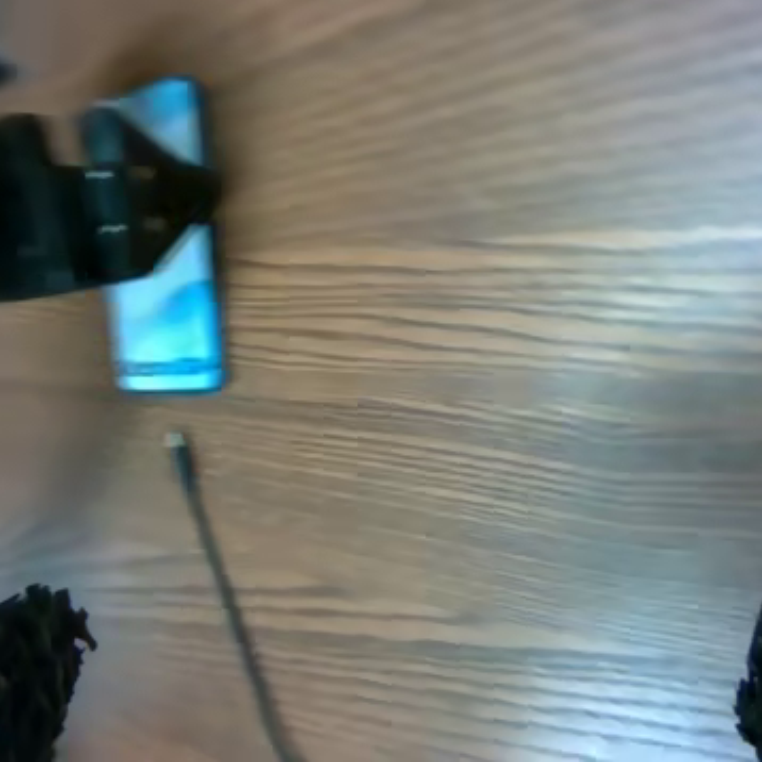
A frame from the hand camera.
Please estimate how far the phone at (162, 305) lies ahead of the gripper tips along its pointing axis.
26.2 centimetres.
The gripper needs to line up with the phone at (162, 305); what side-to-side move does that take?
Left: 13.3 centimetres.
